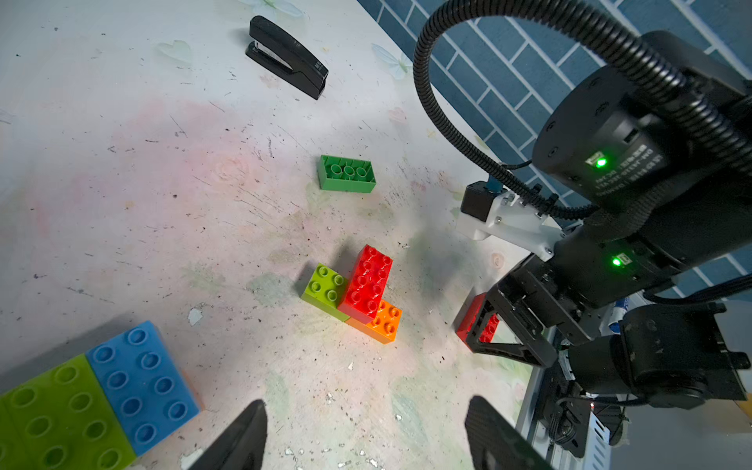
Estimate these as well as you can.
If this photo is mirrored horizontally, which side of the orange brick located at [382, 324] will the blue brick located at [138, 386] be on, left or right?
right
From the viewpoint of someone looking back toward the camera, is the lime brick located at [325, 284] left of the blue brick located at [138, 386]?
yes
